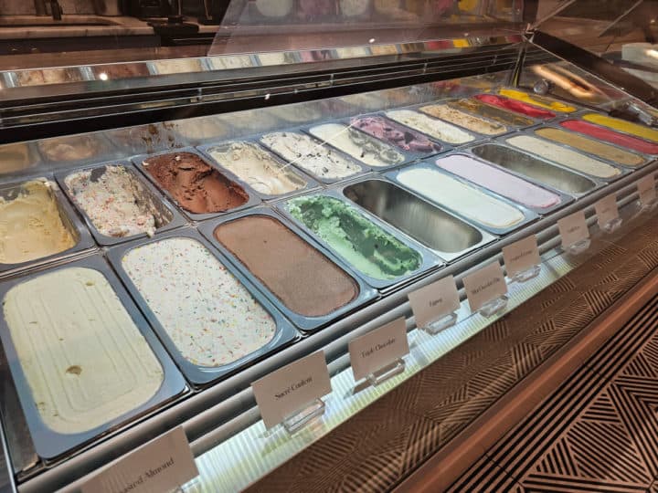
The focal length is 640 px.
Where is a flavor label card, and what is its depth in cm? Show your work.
Pixel: (291, 388)
Edge pixels: (260, 409), (326, 365)
Size in the image = √((326 − 260)² + (409 − 365)²) = 79 px
Real size ≈ 9.6 cm
Distance from the camera = focal length × real size / size in the image = 640 × 9.6 / 79 = 77.8 cm
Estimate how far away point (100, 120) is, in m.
1.09
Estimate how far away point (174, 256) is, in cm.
97.9
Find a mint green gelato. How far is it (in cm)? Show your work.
Pixel: (355, 237)
Edge pixels: (291, 199), (412, 271)
Size in the image = √((412 − 291)² + (271 − 199)²) = 141 px
Real size ≈ 24.6 cm
Distance from the camera = focal length × real size / size in the image = 640 × 24.6 / 141 = 111.7 cm
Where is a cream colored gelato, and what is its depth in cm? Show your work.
Pixel: (79, 350)
Edge pixels: (37, 277), (119, 415)
Size in the image = √((119 − 37)² + (415 − 277)²) = 161 px
Real size ≈ 20.2 cm
Distance from the camera = focal length × real size / size in the image = 640 × 20.2 / 161 = 80.3 cm
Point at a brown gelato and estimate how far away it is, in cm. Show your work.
Pixel: (288, 265)
Edge pixels: (226, 223), (346, 303)
Size in the image = √((346 − 226)² + (303 − 223)²) = 144 px
Real size ≈ 22.7 cm
Distance from the camera = focal length × real size / size in the image = 640 × 22.7 / 144 = 100.9 cm
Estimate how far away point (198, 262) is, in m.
0.98
